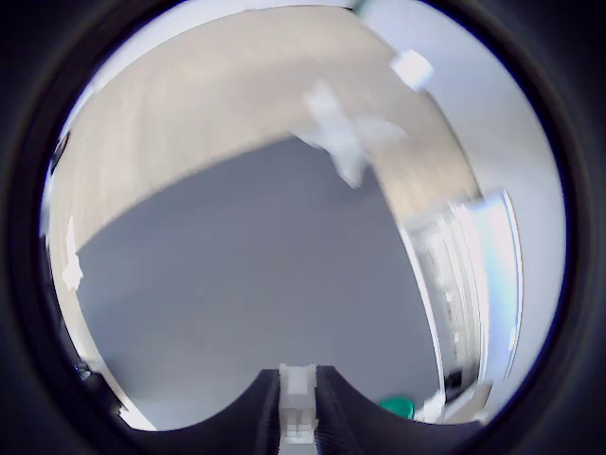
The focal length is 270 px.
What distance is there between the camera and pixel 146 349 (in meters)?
0.187

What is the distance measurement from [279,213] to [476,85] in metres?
0.250

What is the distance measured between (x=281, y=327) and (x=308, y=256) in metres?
0.063

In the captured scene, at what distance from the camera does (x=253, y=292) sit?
0.209 meters

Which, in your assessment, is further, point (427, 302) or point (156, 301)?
point (427, 302)

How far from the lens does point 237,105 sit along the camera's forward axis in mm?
224

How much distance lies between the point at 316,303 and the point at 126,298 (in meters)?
0.188

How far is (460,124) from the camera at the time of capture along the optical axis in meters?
0.219

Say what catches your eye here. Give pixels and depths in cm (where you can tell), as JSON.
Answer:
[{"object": "lid", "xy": [398, 408], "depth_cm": 20.8}, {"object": "tiny white terminal", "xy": [296, 419]}]

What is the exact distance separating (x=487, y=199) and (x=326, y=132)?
0.624ft

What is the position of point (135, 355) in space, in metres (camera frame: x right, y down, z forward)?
(-0.181, 0.129, 0.183)

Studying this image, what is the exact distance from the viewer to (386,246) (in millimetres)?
227

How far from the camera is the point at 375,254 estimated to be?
225 mm

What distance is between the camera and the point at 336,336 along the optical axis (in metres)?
0.214

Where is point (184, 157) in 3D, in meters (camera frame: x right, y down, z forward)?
(-0.112, -0.071, 0.213)

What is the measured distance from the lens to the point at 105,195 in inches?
7.71

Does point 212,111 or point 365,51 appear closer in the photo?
point 212,111

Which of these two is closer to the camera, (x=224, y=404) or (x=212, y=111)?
(x=224, y=404)
